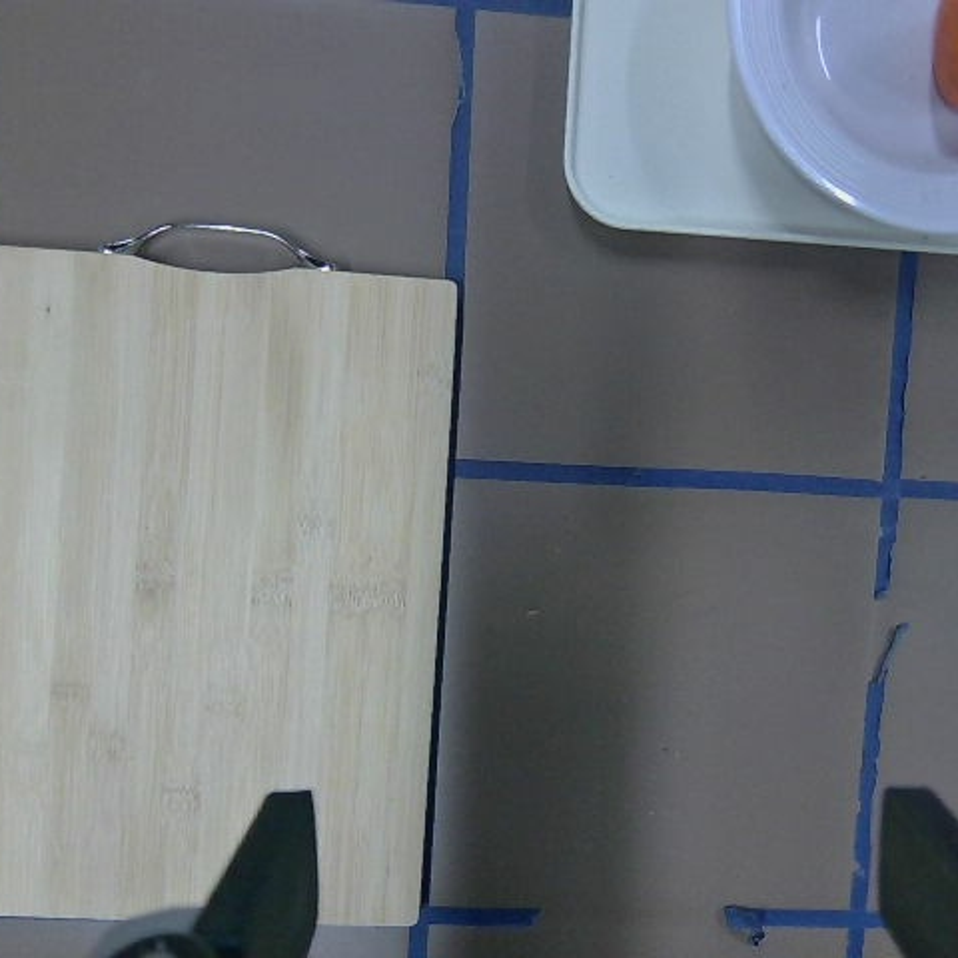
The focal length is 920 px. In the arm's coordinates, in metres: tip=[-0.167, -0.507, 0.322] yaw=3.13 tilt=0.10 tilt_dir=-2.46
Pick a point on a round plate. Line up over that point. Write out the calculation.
Round plate: at (839, 70)
Where the gripper would land: (497, 564)
Error right in the picture ≈ 0.180 m
Error up in the picture ≈ 0.257 m
Picture right, in the arm's axes = (cos(yaw), sin(yaw)) = (cos(3.13), sin(3.13)) = (-1.000, 0.012)
Picture up, in the arm's axes = (-sin(yaw), cos(yaw)) = (-0.012, -1.000)
Move = error right · picture right + error up · picture up = 0.180 · (-1.000, 0.012) + 0.257 · (-0.012, -1.000) = (-0.183, -0.255) m
Goal = tip + move = (-0.167, -0.507) + (-0.183, -0.255) = (-0.350, -0.762) m
Distance to move = √((-0.183)² + (-0.255)²) = 0.314 m
Lined up before the move (within 0.02 m)? 0.314 ≥ 0.02, so no
